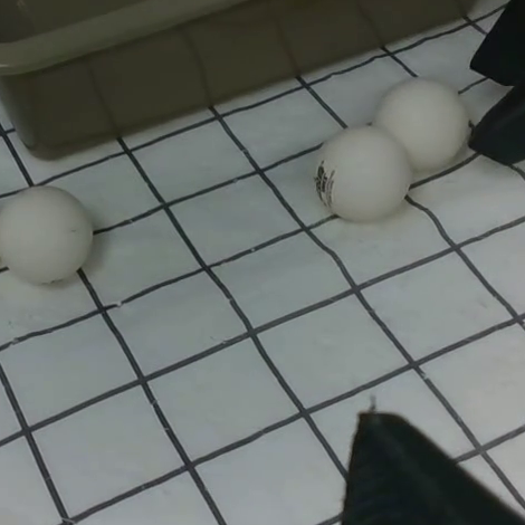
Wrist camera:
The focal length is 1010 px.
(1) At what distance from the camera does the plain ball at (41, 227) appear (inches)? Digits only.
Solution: 16.0
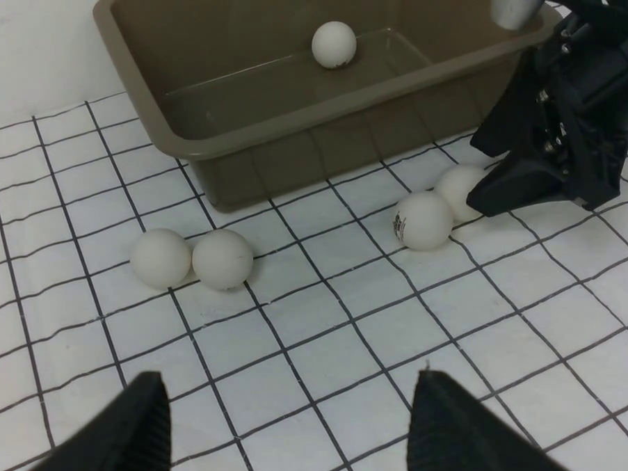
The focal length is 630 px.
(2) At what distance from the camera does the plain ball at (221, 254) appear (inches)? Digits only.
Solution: 16.0
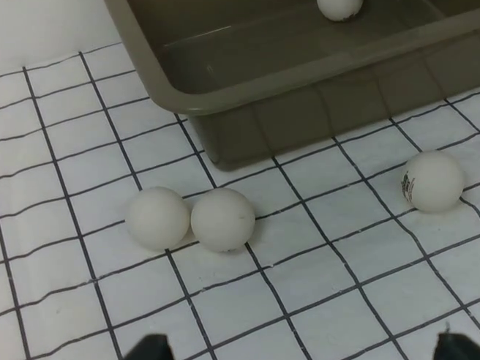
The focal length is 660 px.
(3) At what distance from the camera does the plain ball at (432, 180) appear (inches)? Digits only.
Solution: 16.5
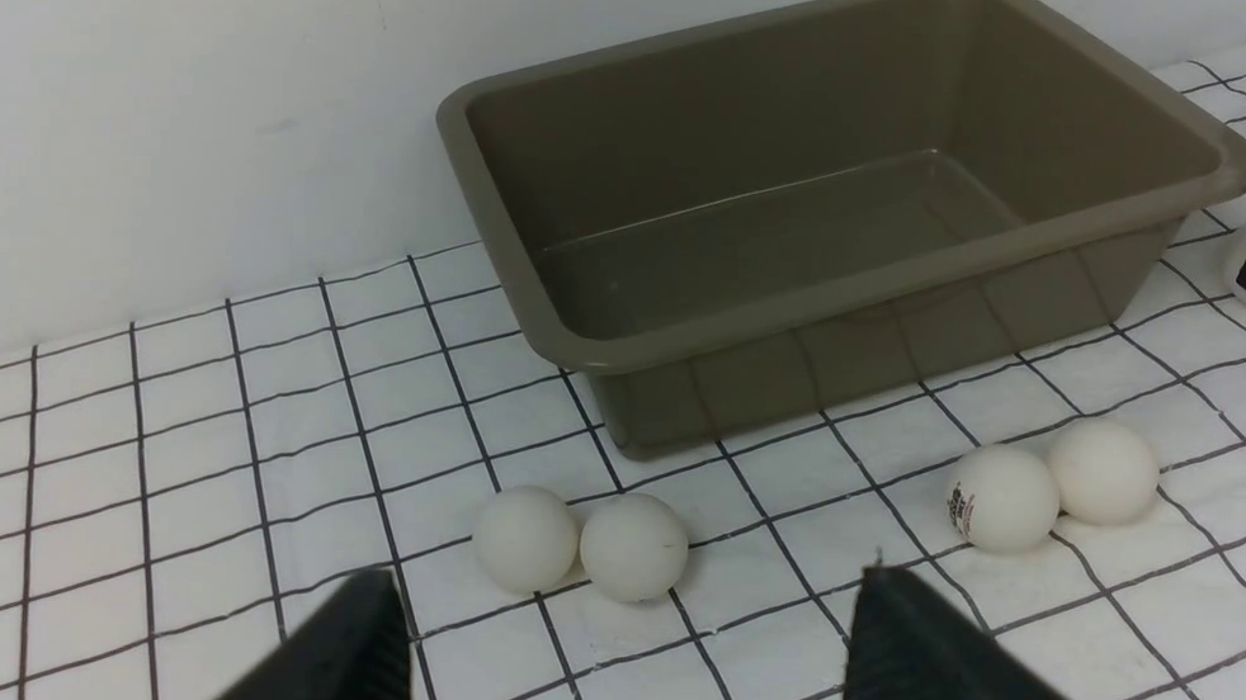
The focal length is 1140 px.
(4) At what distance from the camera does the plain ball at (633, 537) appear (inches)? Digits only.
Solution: 16.5
